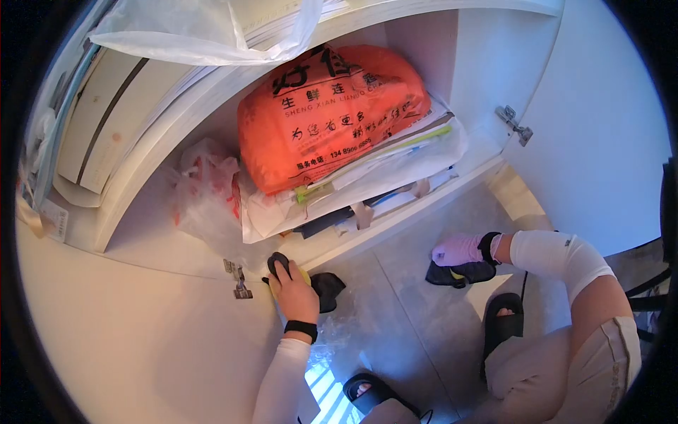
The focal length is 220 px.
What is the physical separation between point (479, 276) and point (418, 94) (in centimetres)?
46.8

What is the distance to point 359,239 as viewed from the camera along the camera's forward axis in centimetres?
51.8

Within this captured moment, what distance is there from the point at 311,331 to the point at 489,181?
74.0 cm

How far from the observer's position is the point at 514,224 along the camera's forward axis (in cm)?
52.4

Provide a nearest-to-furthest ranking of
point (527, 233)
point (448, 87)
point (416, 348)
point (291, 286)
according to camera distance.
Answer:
point (527, 233)
point (448, 87)
point (291, 286)
point (416, 348)

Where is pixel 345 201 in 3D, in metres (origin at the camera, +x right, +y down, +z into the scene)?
(-0.002, -0.021, 0.389)

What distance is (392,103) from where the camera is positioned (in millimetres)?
284

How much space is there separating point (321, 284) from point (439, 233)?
0.340m

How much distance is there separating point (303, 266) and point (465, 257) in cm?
37.7

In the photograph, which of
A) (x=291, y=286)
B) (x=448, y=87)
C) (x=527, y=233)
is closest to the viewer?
(x=527, y=233)

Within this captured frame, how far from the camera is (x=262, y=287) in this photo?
488mm

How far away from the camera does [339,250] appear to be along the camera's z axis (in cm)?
51.6

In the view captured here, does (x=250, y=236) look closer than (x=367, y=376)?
Yes

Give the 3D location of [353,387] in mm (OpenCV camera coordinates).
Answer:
(17, 475, 449)

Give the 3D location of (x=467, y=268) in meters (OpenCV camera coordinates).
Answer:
(0.306, 0.141, 0.475)

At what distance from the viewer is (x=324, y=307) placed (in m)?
0.525

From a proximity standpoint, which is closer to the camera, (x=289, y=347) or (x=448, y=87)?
(x=289, y=347)

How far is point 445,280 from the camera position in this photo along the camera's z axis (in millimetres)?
506

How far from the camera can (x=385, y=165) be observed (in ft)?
1.295

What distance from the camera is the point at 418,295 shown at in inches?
20.67

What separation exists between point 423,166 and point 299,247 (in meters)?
0.341

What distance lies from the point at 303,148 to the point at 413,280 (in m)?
0.435

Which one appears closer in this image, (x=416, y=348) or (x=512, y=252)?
(x=512, y=252)
